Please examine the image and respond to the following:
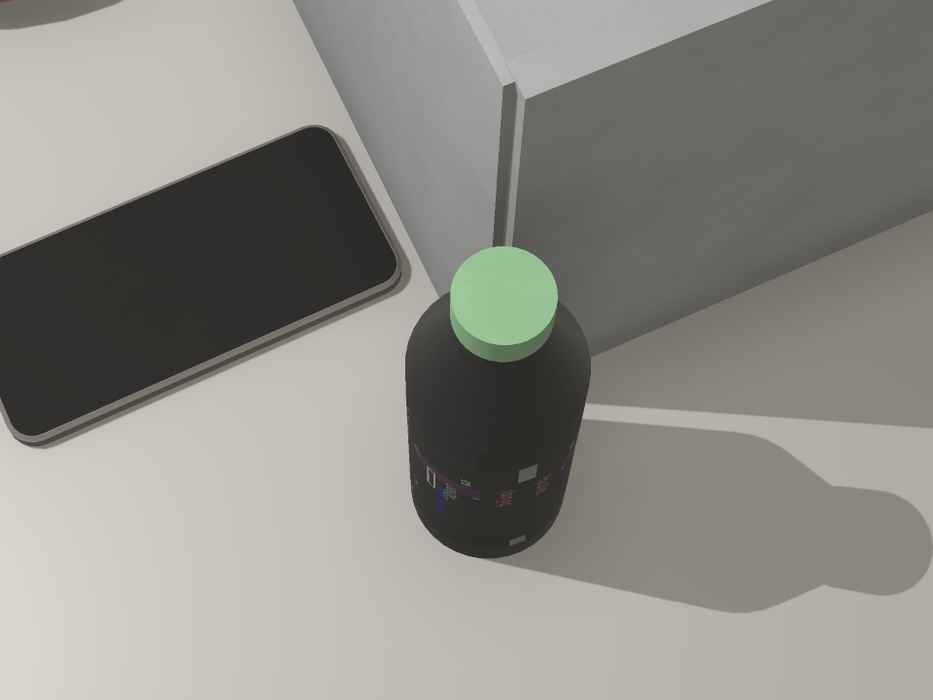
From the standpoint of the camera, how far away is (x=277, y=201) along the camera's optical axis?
0.692 metres

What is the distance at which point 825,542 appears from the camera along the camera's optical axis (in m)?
0.653

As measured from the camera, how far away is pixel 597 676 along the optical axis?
0.634 metres

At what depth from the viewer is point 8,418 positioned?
0.658 metres

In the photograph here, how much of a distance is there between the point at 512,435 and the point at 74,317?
221 millimetres

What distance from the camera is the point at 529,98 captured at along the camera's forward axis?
0.461 m

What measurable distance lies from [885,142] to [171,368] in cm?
27.3

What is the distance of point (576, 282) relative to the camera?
598 millimetres

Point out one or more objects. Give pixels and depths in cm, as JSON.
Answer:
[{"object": "bottle", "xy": [495, 404], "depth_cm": 51.9}]

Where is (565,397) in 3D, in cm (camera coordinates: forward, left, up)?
(53.0, -3.0, -1.4)

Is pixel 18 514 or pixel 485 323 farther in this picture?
pixel 18 514

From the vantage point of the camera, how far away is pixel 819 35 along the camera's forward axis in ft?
1.660

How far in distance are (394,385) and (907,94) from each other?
0.219m

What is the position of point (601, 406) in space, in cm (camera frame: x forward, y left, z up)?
(67.1, -5.1, -2.2)

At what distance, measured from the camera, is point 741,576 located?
2.126 feet

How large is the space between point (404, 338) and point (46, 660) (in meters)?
0.178

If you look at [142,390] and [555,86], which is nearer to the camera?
[555,86]

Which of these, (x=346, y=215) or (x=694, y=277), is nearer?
(x=694, y=277)
